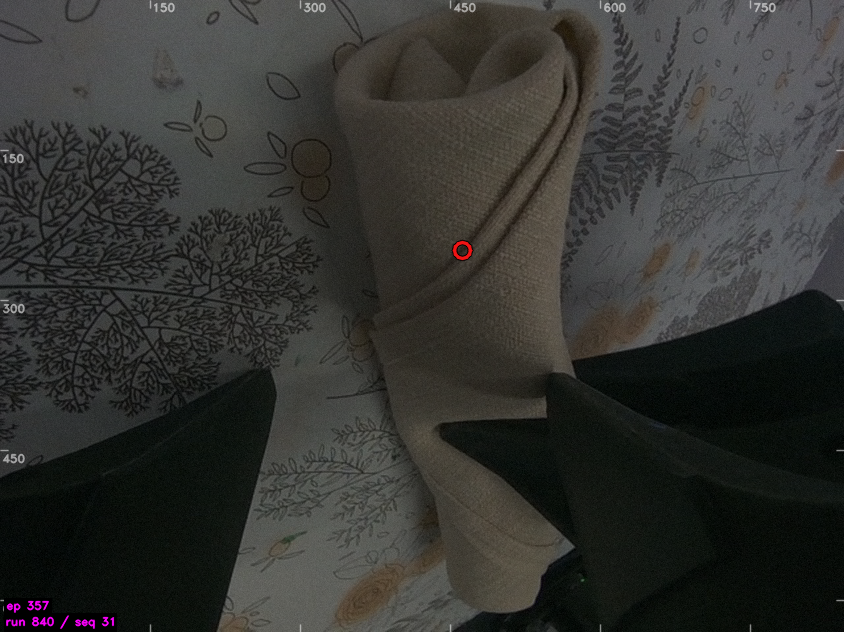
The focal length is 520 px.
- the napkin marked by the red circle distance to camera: 12 centimetres
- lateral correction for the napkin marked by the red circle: right
